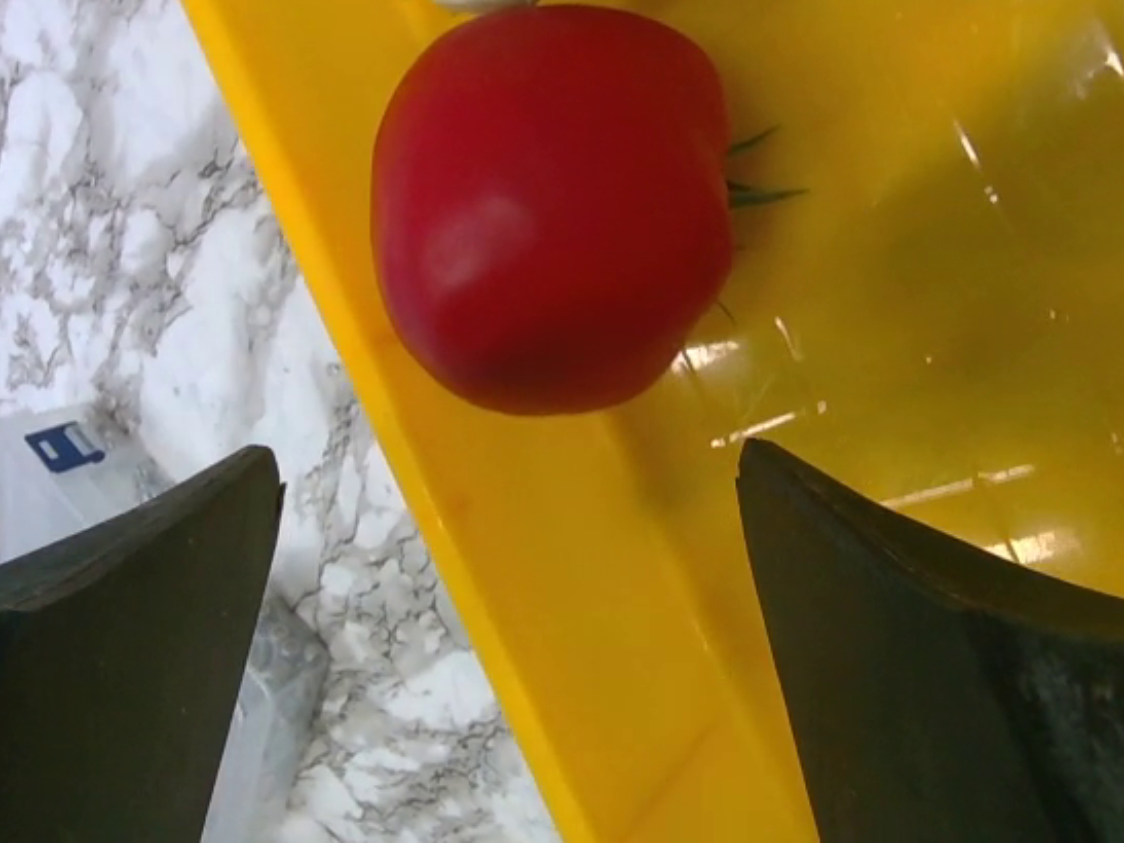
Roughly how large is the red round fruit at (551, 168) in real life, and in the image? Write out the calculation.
True span ~ 7.4 cm
Edges: (551, 7), (551, 412)
Span in pixels = 412 - 7 = 405 px
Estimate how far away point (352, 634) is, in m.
0.321
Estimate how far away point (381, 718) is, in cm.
32.4
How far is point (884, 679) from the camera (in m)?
0.086
